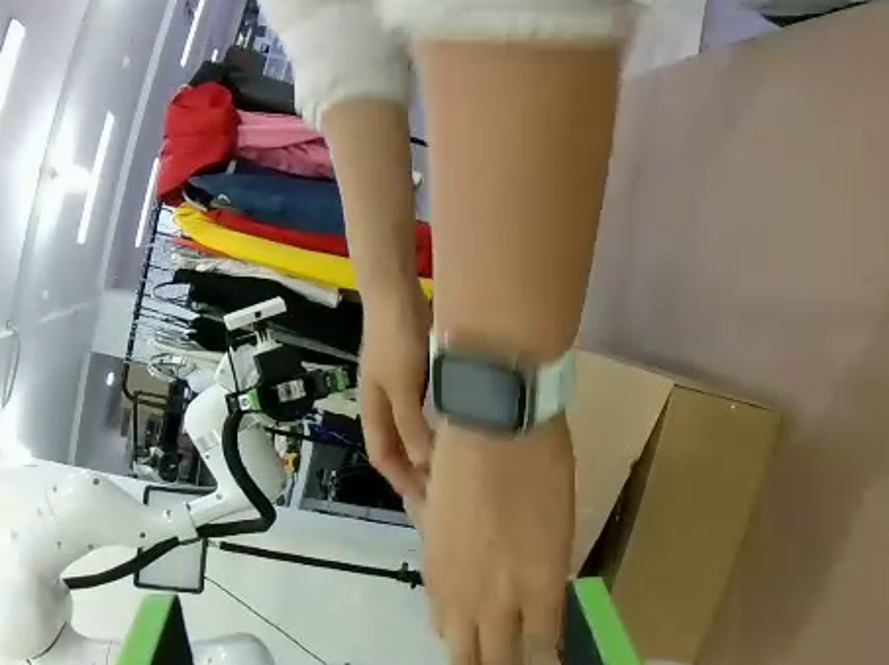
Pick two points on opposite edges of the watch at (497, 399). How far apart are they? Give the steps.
Actual span ≈ 3.2 cm
Opposite edges: (494, 433), (502, 359)
Span in pixels = sqrt((502 - 494)^2 + (433 - 359)^2) = 74 px
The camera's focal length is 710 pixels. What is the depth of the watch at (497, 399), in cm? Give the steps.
Depth = focal length * actual span / span in pixels = 710 * 3.2 / 74 = 30.7 cm
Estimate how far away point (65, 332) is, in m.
5.285
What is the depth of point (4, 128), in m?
3.205
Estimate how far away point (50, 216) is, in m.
4.288
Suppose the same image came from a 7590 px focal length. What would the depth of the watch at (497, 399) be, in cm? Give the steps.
Depth = focal length * actual span / span in pixels = 7590 * 3.2 / 74 = 328.2 cm
